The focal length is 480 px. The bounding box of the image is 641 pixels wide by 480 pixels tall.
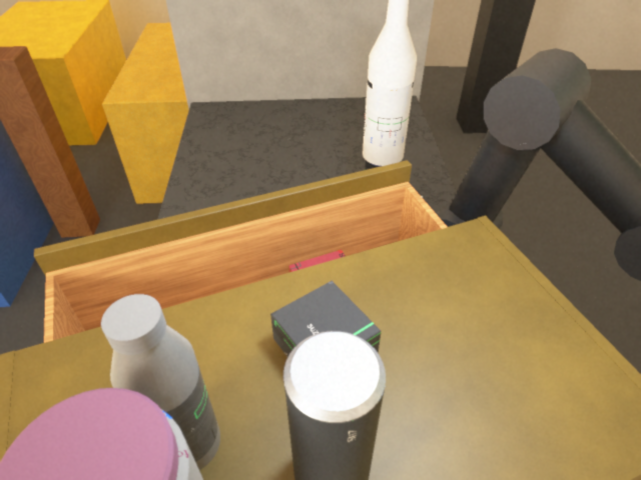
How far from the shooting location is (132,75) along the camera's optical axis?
206.5 cm

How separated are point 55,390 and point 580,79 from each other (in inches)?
25.99

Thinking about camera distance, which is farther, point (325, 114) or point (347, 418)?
point (325, 114)

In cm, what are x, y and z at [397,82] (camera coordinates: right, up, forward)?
(12.1, 25.0, 76.3)

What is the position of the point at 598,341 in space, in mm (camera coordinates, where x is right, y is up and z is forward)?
(241, -88, 417)

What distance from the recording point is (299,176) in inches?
45.26

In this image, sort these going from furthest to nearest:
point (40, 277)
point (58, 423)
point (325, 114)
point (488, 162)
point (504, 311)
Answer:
point (40, 277) > point (325, 114) > point (488, 162) > point (504, 311) > point (58, 423)

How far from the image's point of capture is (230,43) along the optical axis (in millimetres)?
1305

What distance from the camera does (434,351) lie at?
411 millimetres

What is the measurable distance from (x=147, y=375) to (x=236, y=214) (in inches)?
13.26

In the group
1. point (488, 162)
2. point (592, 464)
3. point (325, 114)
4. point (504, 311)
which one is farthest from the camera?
point (325, 114)

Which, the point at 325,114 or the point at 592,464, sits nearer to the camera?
the point at 592,464

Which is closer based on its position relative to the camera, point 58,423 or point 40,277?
point 58,423

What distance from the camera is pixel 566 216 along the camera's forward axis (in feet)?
7.119

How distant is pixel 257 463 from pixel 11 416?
7.73 inches

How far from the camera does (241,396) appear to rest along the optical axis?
0.382m

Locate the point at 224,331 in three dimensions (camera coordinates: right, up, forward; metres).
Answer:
(-0.085, -0.081, 0.427)

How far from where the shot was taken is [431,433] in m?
0.360

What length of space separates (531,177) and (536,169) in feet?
0.269

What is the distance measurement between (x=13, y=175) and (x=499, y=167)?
73.42 inches

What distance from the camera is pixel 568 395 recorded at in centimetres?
38.2

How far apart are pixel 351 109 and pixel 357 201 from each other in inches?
32.32

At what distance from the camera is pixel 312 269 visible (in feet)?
1.577
